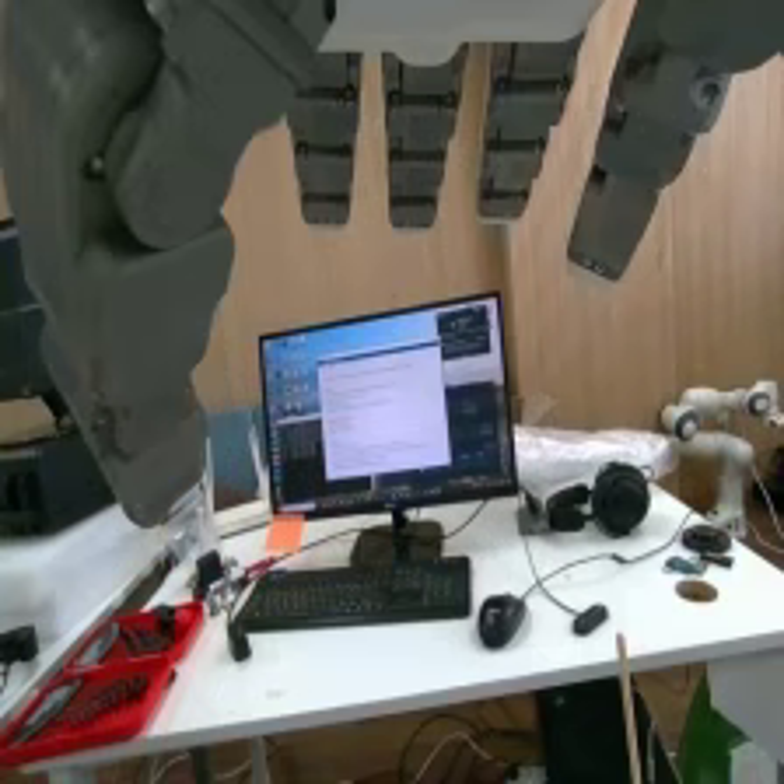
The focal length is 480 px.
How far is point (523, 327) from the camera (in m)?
2.48
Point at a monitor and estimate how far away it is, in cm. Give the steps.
Pixel: (390, 411)
Opposite edges: (268, 432), (508, 402)
Size in pixels = sqrt((508 - 268)^2 + (432 - 402)^2) = 242 px
Physical size: about 52.6 cm
Distance = focal length * physical size / size in pixels = 480 * 52.6 / 242 = 104.3 cm
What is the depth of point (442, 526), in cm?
110.1
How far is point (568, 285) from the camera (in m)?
2.44
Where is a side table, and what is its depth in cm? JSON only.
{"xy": [369, 673], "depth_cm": 72.2}
